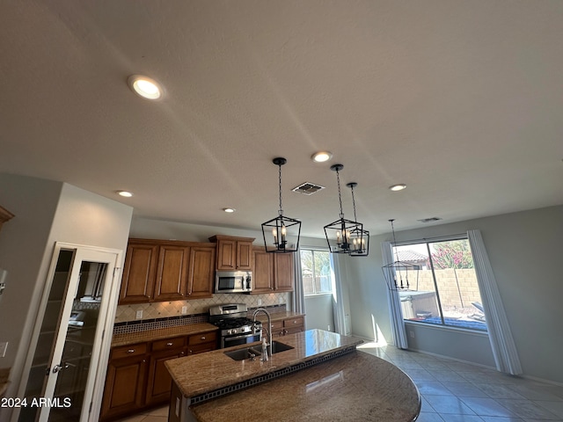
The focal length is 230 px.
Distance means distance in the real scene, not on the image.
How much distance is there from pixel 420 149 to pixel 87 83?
91.5 inches

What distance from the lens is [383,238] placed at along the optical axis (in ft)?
19.6

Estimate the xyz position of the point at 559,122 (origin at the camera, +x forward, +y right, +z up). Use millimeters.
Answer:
(1604, 1955, 623)

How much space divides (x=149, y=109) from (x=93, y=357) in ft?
9.70

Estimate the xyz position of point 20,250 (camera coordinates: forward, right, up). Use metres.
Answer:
(2.18, -2.50, -0.38)

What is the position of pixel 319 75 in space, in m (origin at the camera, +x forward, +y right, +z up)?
(1.19, 0.20, 0.71)

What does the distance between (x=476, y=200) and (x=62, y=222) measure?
17.3 ft

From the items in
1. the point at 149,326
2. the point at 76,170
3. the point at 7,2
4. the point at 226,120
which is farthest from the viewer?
the point at 149,326

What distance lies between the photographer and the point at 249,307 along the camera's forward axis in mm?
4652

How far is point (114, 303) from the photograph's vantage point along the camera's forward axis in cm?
290

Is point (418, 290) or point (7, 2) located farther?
point (418, 290)

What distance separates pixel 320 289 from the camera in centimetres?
612

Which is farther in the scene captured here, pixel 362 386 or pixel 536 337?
pixel 536 337

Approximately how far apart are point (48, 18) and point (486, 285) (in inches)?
241

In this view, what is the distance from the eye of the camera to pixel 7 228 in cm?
218

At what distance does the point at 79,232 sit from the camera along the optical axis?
8.44 ft

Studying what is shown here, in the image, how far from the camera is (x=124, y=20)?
35.9 inches

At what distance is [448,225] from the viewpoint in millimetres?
4898

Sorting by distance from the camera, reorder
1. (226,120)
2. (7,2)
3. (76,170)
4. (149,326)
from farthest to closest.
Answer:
(149,326) → (76,170) → (226,120) → (7,2)

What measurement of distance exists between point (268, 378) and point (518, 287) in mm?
4694

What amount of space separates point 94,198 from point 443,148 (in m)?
3.74

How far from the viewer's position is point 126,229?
3191 millimetres

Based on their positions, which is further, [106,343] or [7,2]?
[106,343]
